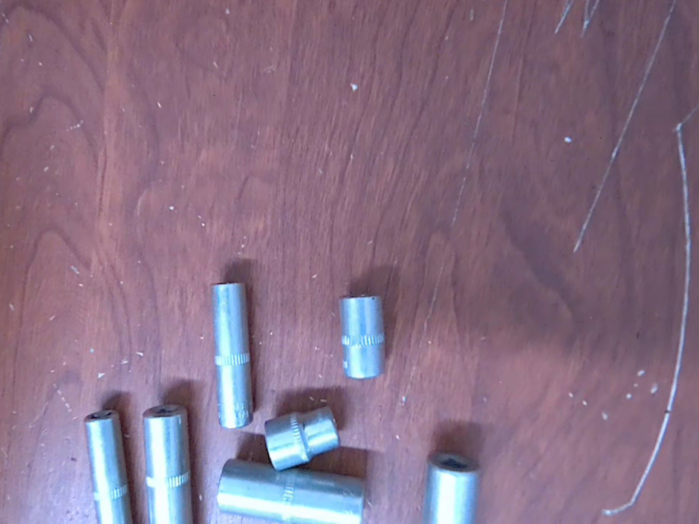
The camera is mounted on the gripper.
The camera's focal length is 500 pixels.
Input: How much distance separates the camera from the longer socket seen at (x=304, y=498) (centimetres)? Return JSON.
Output: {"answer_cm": 15.9}
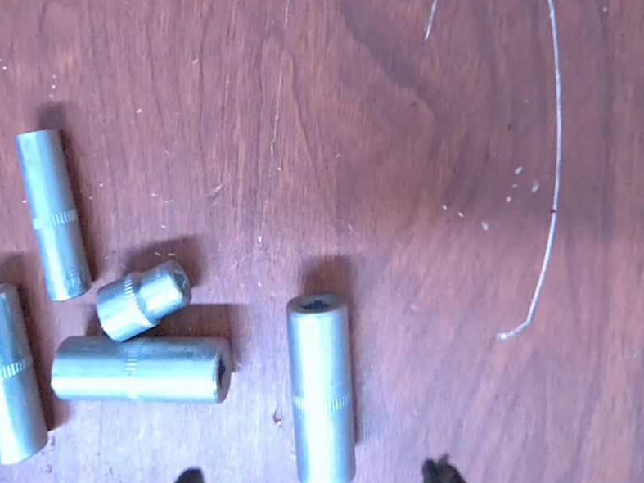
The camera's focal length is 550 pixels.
Input: How much distance separates the camera from the grey metal socket seen at (x=155, y=369) (centimetres)? Return JSON.
Output: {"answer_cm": 14.8}
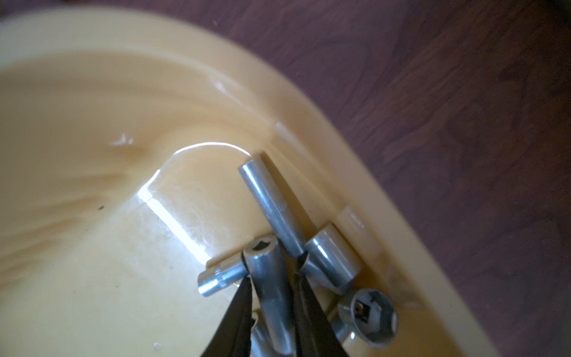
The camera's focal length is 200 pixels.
Input: How much distance separates the camera from the grey metal socket seen at (x=229, y=272) (centimetres)? Return JSON.
Output: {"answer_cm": 9.5}
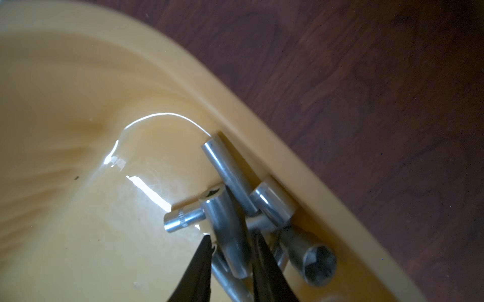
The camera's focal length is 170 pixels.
Input: How much distance separates the camera from the grey metal socket seen at (x=236, y=290) (centimetres)? Return JSON.
Output: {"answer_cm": 10.1}
